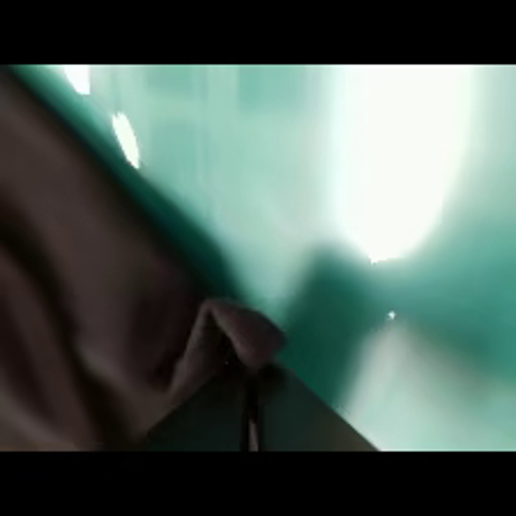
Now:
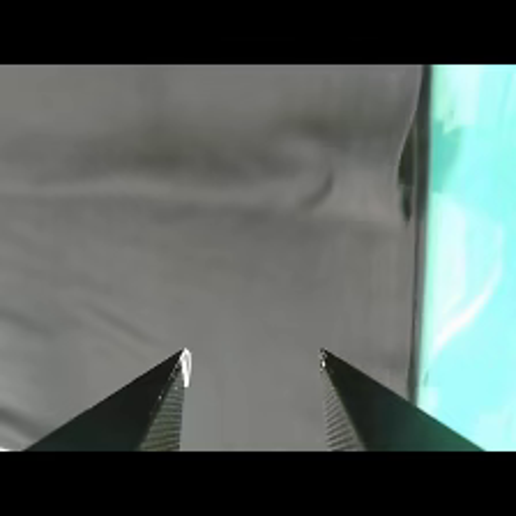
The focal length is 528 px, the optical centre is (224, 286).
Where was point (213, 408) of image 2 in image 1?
out of view
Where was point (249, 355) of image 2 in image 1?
out of view
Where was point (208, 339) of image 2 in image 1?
out of view
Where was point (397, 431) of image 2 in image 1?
on the gripper
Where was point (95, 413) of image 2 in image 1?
on the gripper
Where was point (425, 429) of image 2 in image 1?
on the gripper
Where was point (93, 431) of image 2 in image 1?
on the gripper
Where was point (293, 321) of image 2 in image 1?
out of view
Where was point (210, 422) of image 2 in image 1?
out of view
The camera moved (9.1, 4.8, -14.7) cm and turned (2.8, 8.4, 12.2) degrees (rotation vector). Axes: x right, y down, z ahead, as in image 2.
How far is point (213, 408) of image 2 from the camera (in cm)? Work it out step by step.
In image 1: out of view, so can't triangulate
Depth by eye ≈ 37.6 cm
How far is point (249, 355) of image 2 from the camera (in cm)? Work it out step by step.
In image 1: out of view, so can't triangulate
Depth by eye ≈ 34.3 cm
